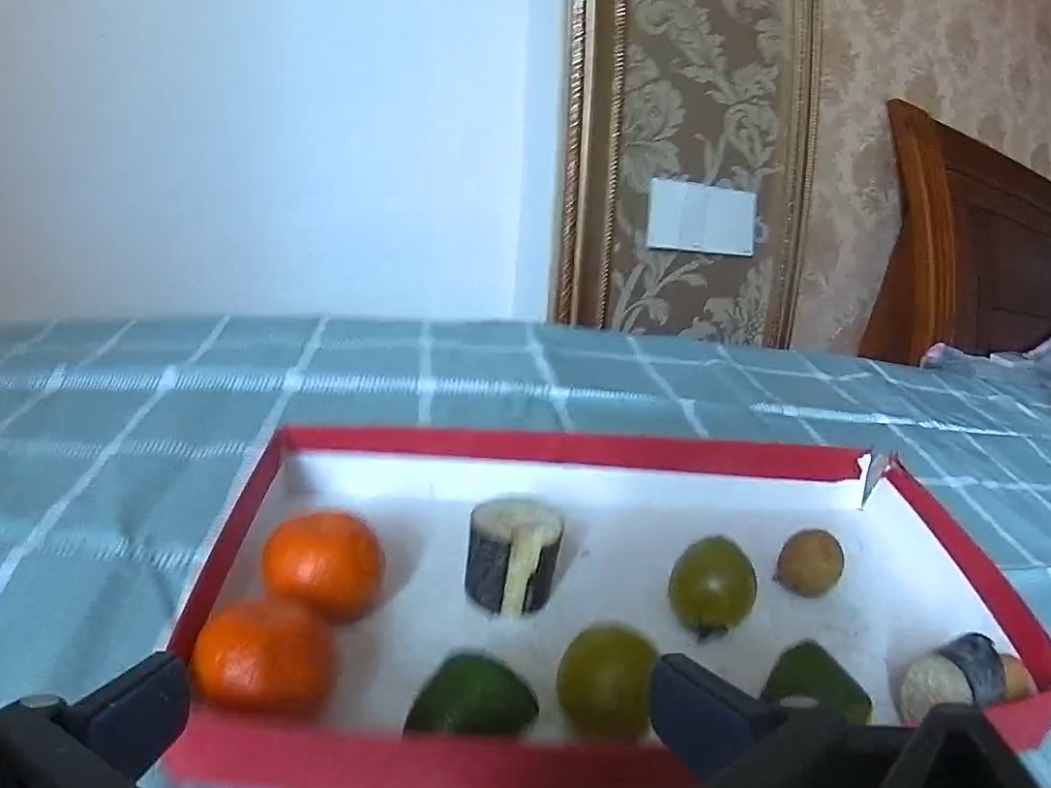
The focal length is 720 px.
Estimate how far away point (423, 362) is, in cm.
52.8
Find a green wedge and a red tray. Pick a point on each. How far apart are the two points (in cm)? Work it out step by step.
Green wedge: at (472, 697), depth ≈ 19.0 cm
Red tray: at (439, 766), depth ≈ 17.4 cm
Gap in the image plane ≈ 1.7 cm
Depth gap = 19.0 - 17.4 = 1.6 cm
Total distance = sqrt(gap in the image plane^2 + depth gap^2) = sqrt(1.7^2 + 1.6^2) = 2.3 cm
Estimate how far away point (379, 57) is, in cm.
73.3
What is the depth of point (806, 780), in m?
0.075
